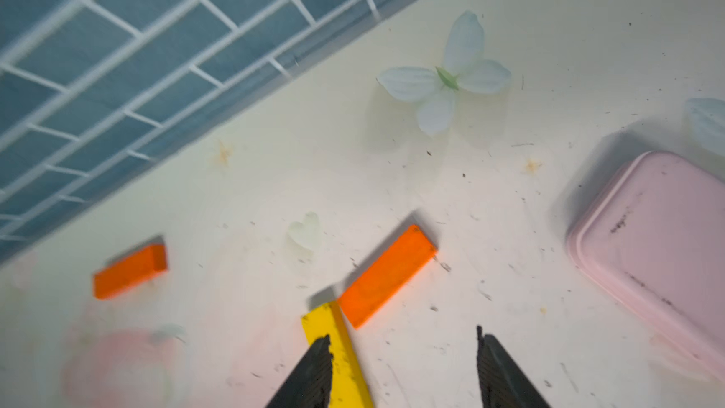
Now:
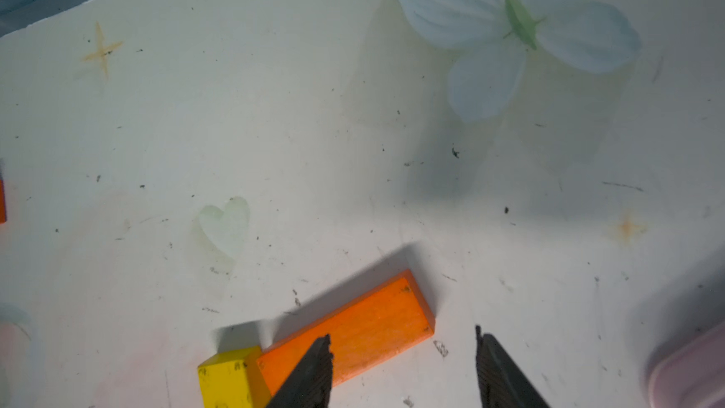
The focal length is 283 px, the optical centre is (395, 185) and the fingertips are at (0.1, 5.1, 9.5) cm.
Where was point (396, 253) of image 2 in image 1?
[407, 217]
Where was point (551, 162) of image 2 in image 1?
[481, 143]
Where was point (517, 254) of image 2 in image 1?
[476, 198]
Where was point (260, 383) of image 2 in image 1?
[340, 316]
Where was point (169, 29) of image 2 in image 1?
[261, 133]
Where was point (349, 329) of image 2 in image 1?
[387, 267]
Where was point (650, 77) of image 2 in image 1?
[520, 87]
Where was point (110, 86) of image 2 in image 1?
[228, 172]
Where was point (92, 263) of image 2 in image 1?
[224, 280]
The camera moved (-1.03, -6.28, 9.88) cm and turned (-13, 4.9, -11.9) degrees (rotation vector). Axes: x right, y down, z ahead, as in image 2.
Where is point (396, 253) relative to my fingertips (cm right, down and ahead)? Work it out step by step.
In image 1: (407, 217)
Lens distortion: small
Corrected for the turn = (407, 217) rotated by (13, -4.9, 11.9) degrees = (383, 152)
Disparity in y = 152 - 253 = -101 px
Pixels from centre = 152 - 185 = -33 px
Depth = (focal length · move down - pixels from centre · move ahead) / disparity = (283 · (-6.28) - (-33) · 9.88) / (-101) = (-1777.24 - (-326.04)) / (-101) = -1451.2 / (-101) = 14.4 cm
Right of the camera ≈ 0.0 cm
Down from the camera ≈ 3.2 cm
From the fingertips = (right, down, depth) - fingertips = (0.0, 3.2, 14.4) - (0.1, 5.1, 9.5) = (-0.1, -1.9, 4.9) cm
Between the fingers? no
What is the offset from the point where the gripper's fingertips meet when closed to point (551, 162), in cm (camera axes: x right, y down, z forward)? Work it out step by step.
In image 1: (481, 143)
Lens distortion: small
Corrected for the turn = (481, 143) rotated by (13, -4.9, 11.9) degrees = (473, 93)
Disparity in x = 473 - 551 = -78 px
Pixels from centre = 473 - 395 = 78 px
Depth = (focal length · move right - pixels from centre · move ahead) / disparity = (283 · (-1.03) - 78 · 9.88) / (-78) = (-291.49 - 770.64) / (-78) = -1062.13 / (-78) = 13.6 cm
Right of the camera = (x - centre x) · depth / focal length = (551 - 395) · 13.6 / 283 = 7.5 cm
Down from the camera = (y - centre y) · depth / focal length = (162 - 185) · 13.6 / 283 = -1.1 cm
From the fingertips = (right, down, depth) - fingertips = (7.5, -1.1, 13.6) - (0.1, 5.1, 9.5) = (7.4, -6.2, 4.1) cm
Between the fingers? no
